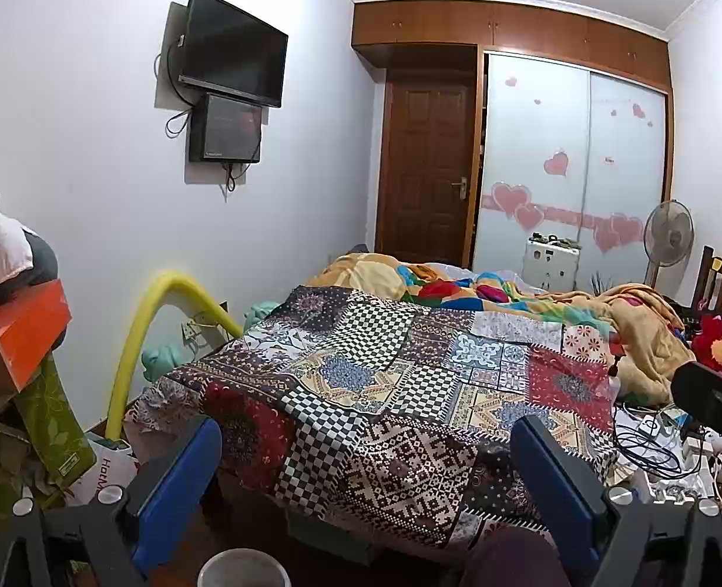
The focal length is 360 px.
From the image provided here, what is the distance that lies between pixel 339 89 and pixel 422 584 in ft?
9.341

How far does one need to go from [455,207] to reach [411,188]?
440 mm

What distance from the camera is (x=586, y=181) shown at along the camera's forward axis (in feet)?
6.995

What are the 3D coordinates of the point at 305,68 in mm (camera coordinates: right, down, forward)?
(-347, -1417, 1930)

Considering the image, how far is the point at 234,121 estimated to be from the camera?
1379mm

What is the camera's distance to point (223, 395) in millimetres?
625

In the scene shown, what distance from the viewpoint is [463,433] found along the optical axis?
1.912 feet

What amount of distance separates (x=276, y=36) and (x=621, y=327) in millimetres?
1949

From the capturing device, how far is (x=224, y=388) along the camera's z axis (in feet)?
2.061

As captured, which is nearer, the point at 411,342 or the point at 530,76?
the point at 411,342

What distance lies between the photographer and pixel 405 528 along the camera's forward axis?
19.68 inches

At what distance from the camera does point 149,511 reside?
69mm

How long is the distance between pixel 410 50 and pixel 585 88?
1.393 metres

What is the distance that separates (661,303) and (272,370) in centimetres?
135.1

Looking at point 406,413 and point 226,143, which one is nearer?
point 406,413

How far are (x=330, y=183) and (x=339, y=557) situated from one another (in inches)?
92.53

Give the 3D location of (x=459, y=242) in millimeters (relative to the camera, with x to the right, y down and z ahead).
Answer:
(875, -457, 3115)

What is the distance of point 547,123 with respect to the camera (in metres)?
2.121

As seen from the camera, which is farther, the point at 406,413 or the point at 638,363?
the point at 638,363

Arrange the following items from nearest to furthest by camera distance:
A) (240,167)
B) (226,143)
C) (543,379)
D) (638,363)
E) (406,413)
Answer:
(406,413)
(543,379)
(638,363)
(226,143)
(240,167)

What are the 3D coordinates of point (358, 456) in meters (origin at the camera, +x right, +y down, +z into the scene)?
(-0.004, 0.268, 0.553)

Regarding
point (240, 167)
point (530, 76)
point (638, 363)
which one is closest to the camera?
point (638, 363)

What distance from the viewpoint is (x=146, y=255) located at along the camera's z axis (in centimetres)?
118.3
